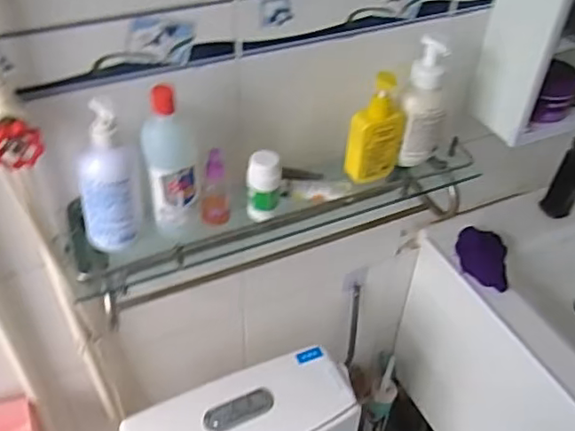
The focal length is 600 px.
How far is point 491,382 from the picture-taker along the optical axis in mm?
1174

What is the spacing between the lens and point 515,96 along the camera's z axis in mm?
893

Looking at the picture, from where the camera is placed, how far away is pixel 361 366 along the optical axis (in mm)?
1464

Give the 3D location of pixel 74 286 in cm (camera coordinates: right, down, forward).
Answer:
(-29.4, 9.7, 82.6)

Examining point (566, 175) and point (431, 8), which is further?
point (566, 175)

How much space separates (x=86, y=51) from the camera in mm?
657

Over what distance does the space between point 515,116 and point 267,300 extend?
0.546 meters

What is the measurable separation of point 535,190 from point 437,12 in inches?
21.75

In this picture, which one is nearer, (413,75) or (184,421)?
(413,75)

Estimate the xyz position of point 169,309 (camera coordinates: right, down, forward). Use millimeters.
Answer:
(-203, 162, 1037)

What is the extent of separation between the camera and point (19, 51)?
0.625 metres

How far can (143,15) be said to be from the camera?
662 mm

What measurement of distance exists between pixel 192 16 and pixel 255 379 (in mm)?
594

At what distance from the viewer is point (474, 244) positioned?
1.141 metres

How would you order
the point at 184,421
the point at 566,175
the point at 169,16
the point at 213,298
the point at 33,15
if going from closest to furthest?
the point at 33,15
the point at 169,16
the point at 184,421
the point at 213,298
the point at 566,175

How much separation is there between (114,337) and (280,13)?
60.0 cm

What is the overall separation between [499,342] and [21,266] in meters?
0.810

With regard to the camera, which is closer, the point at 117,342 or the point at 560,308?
the point at 117,342

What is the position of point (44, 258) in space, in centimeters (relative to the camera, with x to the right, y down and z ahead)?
(-32.1, 5.7, 79.3)

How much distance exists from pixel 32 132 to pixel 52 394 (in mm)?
576

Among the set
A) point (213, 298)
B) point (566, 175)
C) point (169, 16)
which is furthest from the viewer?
point (566, 175)

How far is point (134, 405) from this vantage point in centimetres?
109.2

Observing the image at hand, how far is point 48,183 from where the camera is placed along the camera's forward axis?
0.738 meters
